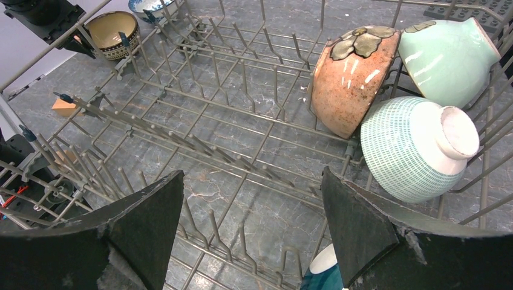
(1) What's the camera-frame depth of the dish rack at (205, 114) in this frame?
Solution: 43.0 centimeters, roughly.
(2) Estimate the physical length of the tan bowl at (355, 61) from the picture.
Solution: Approximately 10.8 centimeters.
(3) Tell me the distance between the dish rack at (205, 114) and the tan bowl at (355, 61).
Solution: Roughly 25.5 centimeters.
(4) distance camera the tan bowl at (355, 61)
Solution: Approximately 24.8 centimeters.
